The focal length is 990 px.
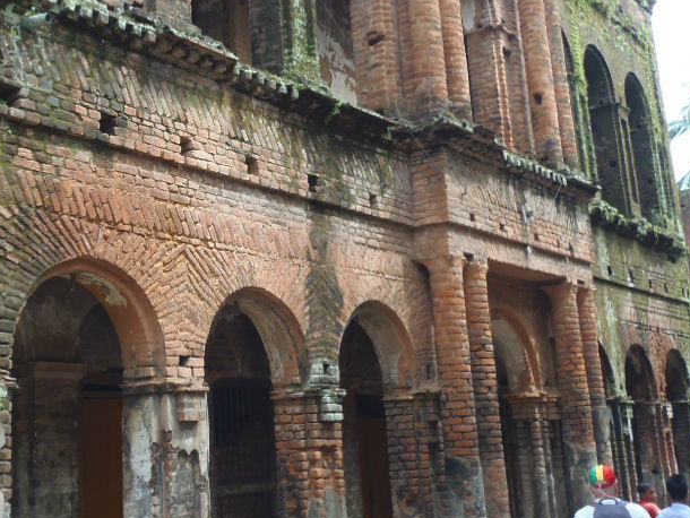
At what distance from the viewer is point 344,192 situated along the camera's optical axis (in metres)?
10.9

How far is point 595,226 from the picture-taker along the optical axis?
1689cm

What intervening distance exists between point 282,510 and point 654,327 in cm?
1104

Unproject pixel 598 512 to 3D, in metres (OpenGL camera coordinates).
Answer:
(1.90, -1.91, -7.94)

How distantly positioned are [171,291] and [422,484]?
4.53m

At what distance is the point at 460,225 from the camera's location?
12094 mm

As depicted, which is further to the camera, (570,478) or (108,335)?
(570,478)

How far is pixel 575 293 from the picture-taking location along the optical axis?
48.6 feet

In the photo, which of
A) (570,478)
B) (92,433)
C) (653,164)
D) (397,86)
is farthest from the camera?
(653,164)

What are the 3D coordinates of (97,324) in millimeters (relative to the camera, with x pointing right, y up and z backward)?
(-2692, -711, -10673)

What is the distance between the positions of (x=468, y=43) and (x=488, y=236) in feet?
13.2

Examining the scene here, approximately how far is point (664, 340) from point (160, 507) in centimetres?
1335

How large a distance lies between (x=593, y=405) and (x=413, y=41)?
19.5 feet

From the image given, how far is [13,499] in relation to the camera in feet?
30.7

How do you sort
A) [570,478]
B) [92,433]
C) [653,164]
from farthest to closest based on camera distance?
[653,164], [570,478], [92,433]

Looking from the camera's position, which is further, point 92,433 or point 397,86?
point 397,86

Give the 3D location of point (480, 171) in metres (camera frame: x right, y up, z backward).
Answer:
(1.68, 1.12, -12.74)

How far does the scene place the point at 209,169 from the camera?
8930 millimetres

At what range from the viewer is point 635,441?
1815 cm

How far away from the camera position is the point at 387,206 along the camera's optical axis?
38.1 feet

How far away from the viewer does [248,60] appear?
529 inches

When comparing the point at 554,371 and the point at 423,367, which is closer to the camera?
the point at 423,367

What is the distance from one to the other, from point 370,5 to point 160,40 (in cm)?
488
